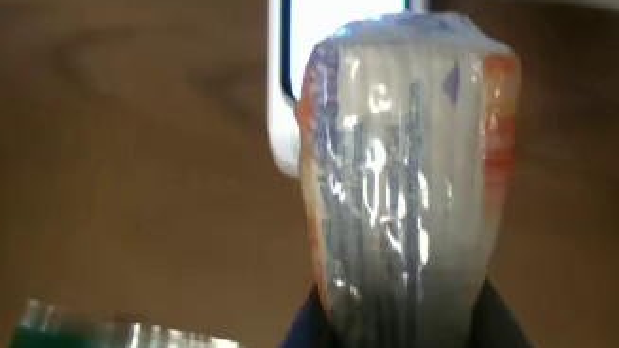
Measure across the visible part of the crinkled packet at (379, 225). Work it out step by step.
Physical size ≈ 2.3 cm
Edge pixels: (307, 220), (494, 235)
Apparent size = sqrt((494 - 307)^2 + (235 - 220)^2) = 188 px
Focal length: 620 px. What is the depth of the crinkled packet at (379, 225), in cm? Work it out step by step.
Depth = focal length * physical size / apparent size = 620 * 2.3 / 188 = 7.6 cm
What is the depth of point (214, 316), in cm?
36.6
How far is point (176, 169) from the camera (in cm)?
39.6
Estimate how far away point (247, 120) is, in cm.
40.7
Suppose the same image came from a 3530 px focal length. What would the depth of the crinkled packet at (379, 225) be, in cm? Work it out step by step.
Depth = focal length * physical size / apparent size = 3530 * 2.3 / 188 = 43.2 cm
